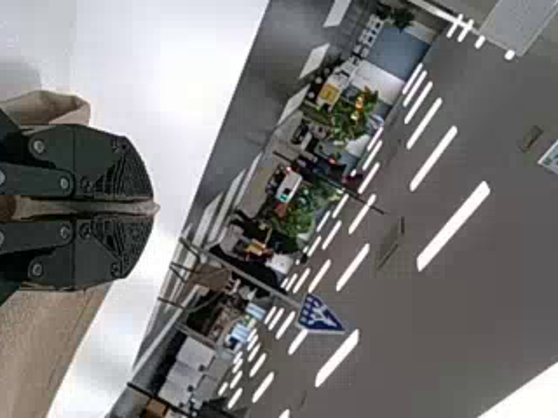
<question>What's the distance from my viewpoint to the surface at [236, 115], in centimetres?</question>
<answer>Roughly 401.9 centimetres from the viewpoint.</answer>
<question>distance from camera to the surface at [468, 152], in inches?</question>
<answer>Around 202.2 inches.</answer>
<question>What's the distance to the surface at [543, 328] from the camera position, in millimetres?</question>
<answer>Its depth is about 2354 millimetres.</answer>
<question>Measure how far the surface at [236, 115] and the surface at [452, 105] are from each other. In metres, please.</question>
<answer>My estimate is 4.981 metres.</answer>
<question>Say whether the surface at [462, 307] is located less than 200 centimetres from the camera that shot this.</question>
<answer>no</answer>
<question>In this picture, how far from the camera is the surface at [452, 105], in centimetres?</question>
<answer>Somewhere near 714.2 centimetres.</answer>
